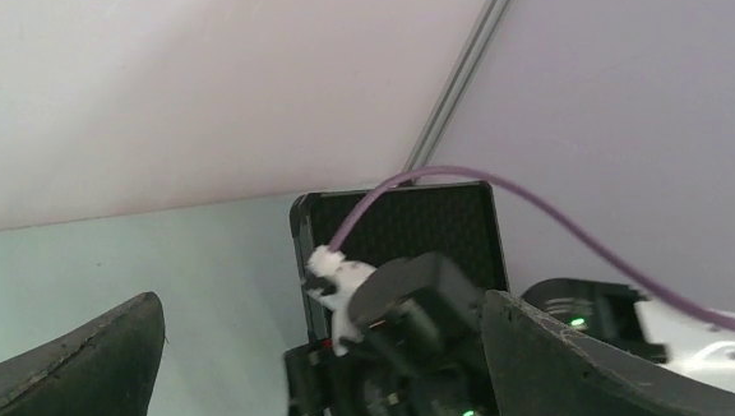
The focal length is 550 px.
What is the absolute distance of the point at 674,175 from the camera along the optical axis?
31.05 inches

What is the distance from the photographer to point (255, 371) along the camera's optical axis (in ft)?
2.103

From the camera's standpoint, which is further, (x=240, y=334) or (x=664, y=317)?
(x=240, y=334)

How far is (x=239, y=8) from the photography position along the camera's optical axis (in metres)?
0.673

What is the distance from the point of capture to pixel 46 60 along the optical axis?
0.574 metres

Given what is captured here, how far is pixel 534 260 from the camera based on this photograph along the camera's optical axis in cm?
96.8

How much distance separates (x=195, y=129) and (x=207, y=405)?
372mm

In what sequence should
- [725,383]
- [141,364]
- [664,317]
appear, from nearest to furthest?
[141,364], [725,383], [664,317]

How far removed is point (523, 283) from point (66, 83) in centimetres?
77.7

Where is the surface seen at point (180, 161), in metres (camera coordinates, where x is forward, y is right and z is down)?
(0.769, -0.268, -0.066)

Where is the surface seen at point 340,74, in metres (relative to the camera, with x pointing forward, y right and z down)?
(0.848, -0.044, -0.202)

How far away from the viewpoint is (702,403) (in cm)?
7.5

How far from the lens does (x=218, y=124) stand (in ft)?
2.523

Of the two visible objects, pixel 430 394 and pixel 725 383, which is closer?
pixel 725 383

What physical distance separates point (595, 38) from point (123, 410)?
2.873ft

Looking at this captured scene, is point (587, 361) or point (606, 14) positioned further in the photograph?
point (606, 14)

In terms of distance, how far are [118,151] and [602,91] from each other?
27.41 inches

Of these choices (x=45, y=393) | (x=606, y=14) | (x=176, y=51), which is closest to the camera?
(x=45, y=393)

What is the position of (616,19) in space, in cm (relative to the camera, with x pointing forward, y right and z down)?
(81.9, 35.2, -26.6)

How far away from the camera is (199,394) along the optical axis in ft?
1.929

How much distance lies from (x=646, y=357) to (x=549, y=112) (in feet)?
2.204

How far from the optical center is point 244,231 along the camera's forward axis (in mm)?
830

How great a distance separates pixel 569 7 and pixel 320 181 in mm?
482
